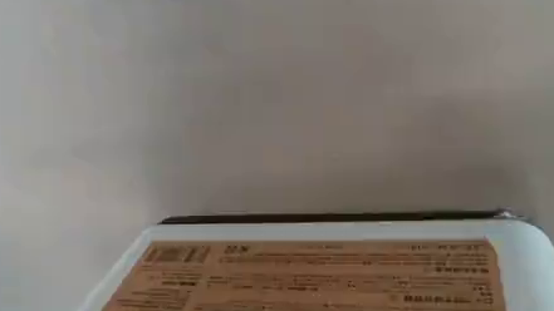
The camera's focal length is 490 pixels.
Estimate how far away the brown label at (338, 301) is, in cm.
18.5
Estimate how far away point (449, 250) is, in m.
0.19
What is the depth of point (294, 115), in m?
0.21
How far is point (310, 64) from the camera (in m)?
0.20
